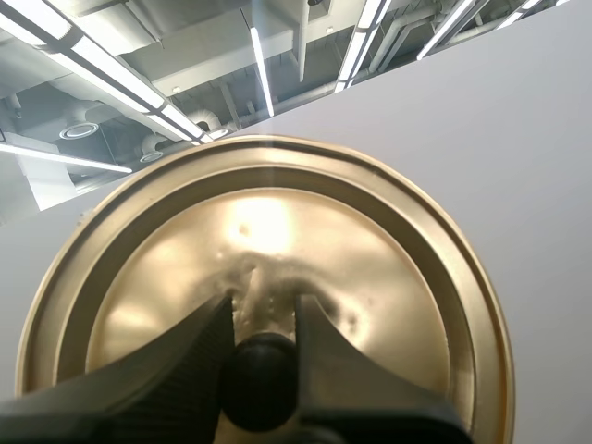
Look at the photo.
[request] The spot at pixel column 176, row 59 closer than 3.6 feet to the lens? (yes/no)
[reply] no
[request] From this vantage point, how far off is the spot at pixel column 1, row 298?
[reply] 1 foot
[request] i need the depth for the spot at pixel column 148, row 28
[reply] 7 feet
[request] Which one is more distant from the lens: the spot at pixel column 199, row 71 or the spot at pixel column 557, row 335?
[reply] the spot at pixel column 199, row 71
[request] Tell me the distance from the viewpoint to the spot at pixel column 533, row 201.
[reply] 1 foot
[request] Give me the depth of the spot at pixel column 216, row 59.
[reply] 8 feet
